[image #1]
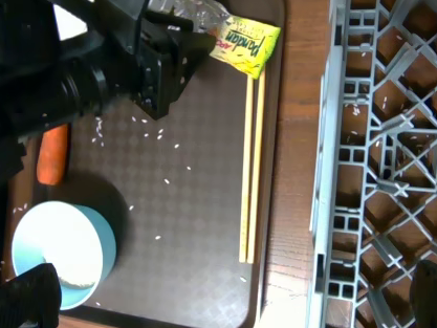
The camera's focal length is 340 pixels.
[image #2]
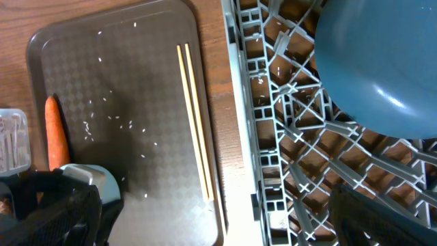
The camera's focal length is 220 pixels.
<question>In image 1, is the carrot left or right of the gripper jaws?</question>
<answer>left</answer>
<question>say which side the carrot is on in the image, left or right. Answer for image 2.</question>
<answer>left</answer>
